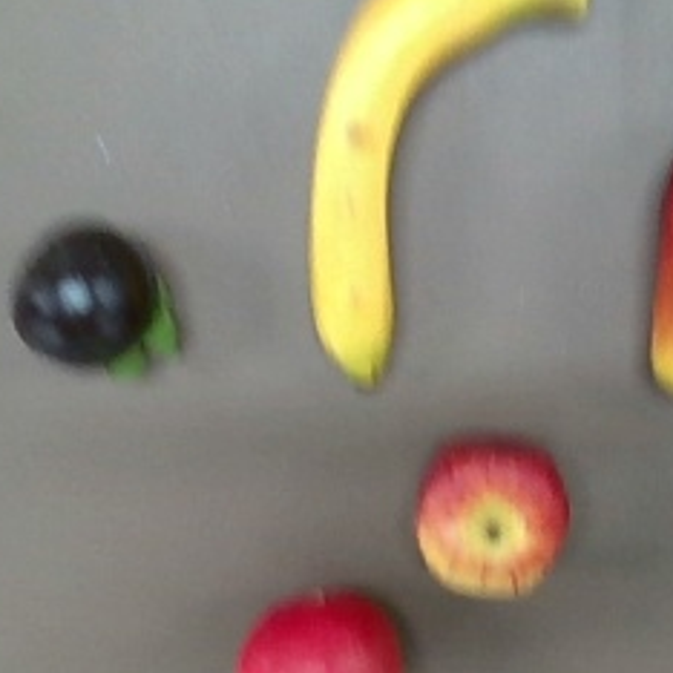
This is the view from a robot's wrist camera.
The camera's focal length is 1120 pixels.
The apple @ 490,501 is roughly 6 cm across.
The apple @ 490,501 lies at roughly 46 cm from the camera.
